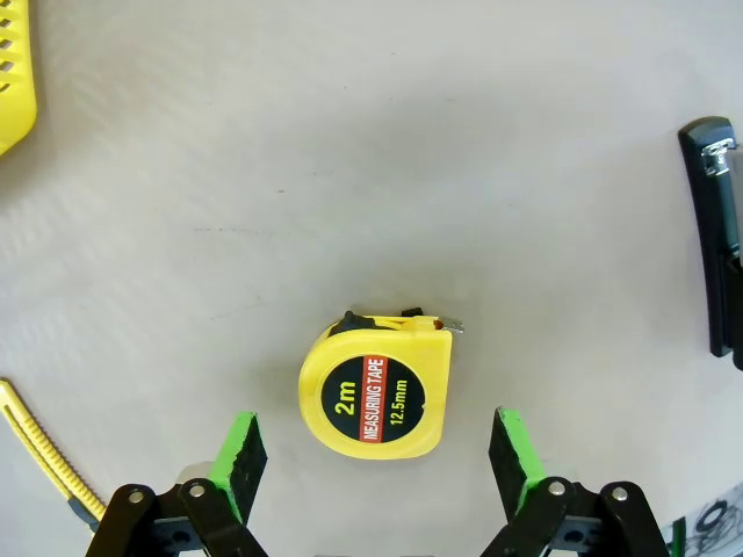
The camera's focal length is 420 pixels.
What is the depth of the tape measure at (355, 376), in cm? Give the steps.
Real size: about 5.4 cm
Endpoints: (303, 366), (444, 395)
Apparent size = sqrt((444 - 303)^2 + (395 - 366)^2) = 144 px
Distance = focal length * real size / apparent size = 420 * 5.4 / 144 = 15.8 cm
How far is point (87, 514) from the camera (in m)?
0.199
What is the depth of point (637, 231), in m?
0.157
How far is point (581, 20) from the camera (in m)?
0.131
